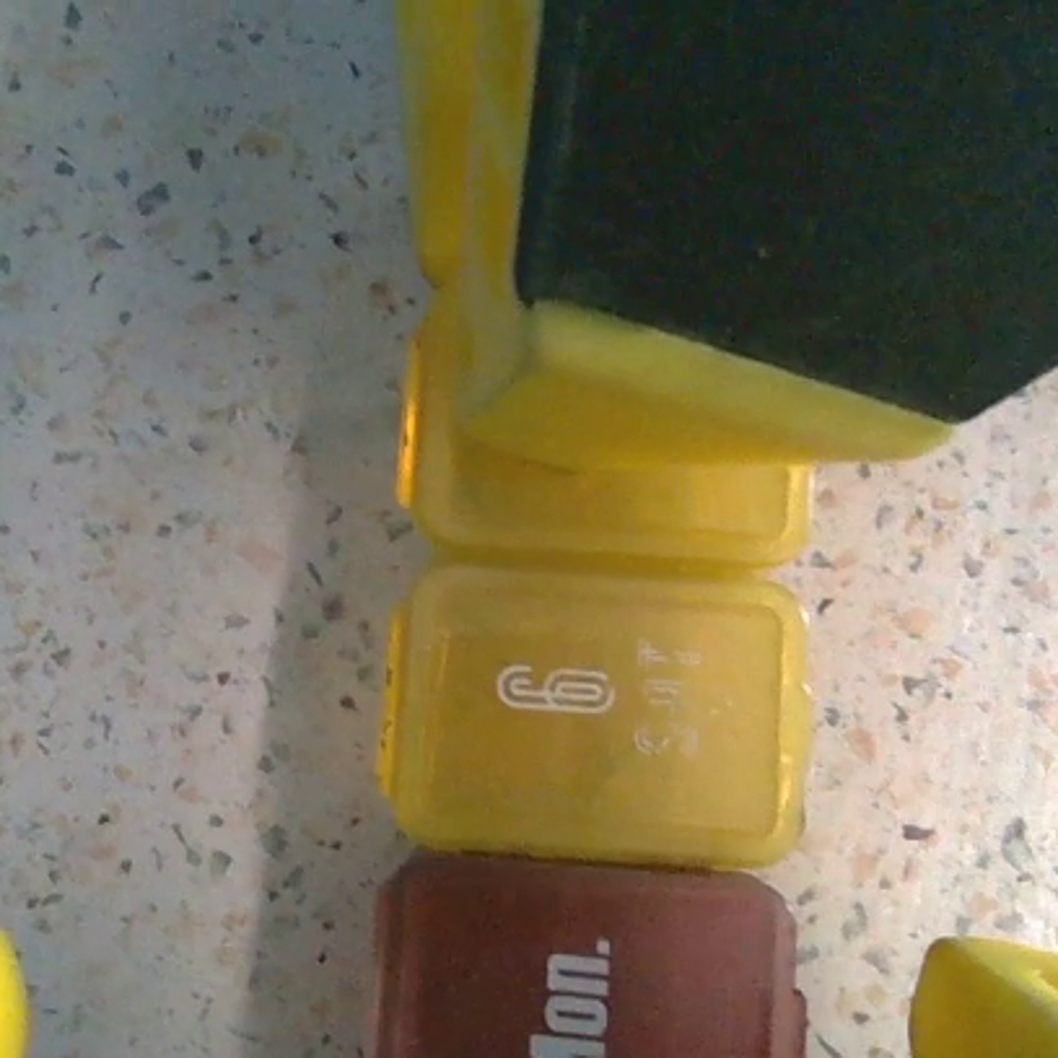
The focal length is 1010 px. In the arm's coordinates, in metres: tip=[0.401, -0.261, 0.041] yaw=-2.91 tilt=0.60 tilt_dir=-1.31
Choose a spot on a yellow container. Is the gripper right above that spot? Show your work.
Yellow container: at (595, 714)
Spot straight below the gripper: (465, 981)
Offset right in the image: about 0.012 m
Offset up in the image: about 0.026 m
Image right, in the arm's axes = (cos(yaw), sin(yaw)) = (cos(-2.91), sin(-2.91)) = (-0.973, -0.230)
Image up, in the arm's axes = (-sin(yaw), cos(yaw)) = (0.230, -0.973)
Move = offset right * image right + offset up * image up = 0.012 * (-0.973, -0.230) + 0.026 * (0.230, -0.973) = (-0.006, -0.028) m
Target = tip + move = (0.401, -0.261) + (-0.006, -0.028) = (0.395, -0.289) m
Distance to move = sqrt((-0.006)^2 + (-0.028)^2) = 0.029 m
Lined up (within 0.02 m)? 0.029 >= 0.02, so no
